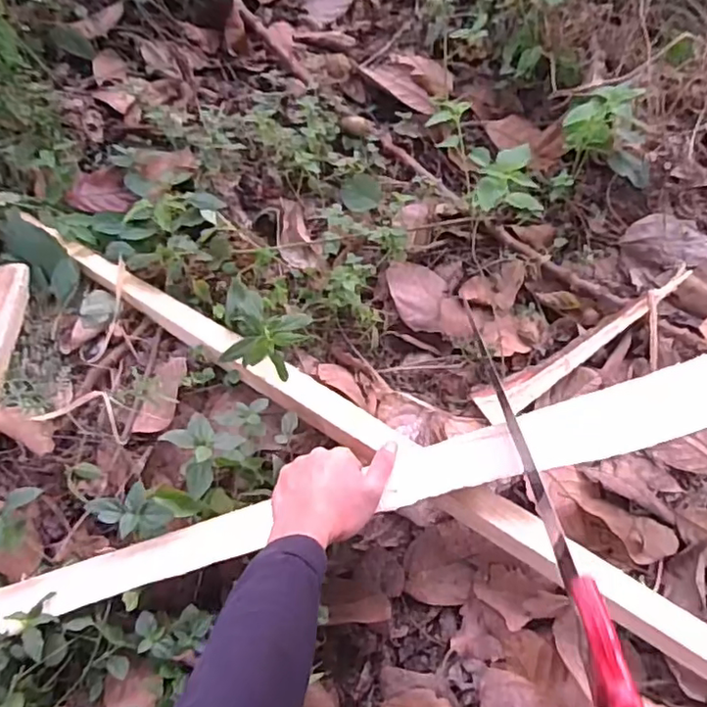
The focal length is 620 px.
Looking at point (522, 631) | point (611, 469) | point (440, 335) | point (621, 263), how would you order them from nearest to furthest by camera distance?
point (522, 631) → point (611, 469) → point (440, 335) → point (621, 263)

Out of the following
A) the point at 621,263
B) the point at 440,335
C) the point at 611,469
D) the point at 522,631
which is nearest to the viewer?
the point at 522,631

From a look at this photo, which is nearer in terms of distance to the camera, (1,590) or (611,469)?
(1,590)

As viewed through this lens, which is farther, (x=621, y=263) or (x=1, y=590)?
(x=621, y=263)

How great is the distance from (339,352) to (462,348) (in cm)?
14.7

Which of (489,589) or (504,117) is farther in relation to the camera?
(504,117)

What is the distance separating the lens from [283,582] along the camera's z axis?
41.6 centimetres

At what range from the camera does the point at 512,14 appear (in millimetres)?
884

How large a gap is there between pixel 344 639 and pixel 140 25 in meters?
0.926

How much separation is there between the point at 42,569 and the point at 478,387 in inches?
20.34

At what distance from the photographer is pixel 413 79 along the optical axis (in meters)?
0.910

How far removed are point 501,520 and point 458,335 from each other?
0.765ft

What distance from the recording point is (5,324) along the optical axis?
724 mm

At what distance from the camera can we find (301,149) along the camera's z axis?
81.2cm

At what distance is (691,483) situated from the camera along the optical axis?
26.39 inches

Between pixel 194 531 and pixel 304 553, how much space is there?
18.5cm

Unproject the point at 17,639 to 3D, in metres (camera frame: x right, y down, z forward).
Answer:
(-0.315, 0.273, 0.568)

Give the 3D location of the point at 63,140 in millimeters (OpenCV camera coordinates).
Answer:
(-372, -268, 838)

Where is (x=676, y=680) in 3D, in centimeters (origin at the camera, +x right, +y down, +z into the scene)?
(30.4, 30.9, 54.1)

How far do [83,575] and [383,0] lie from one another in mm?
926

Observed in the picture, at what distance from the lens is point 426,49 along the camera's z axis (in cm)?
98.2

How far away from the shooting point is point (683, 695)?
1.758ft

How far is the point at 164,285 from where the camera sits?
731 millimetres
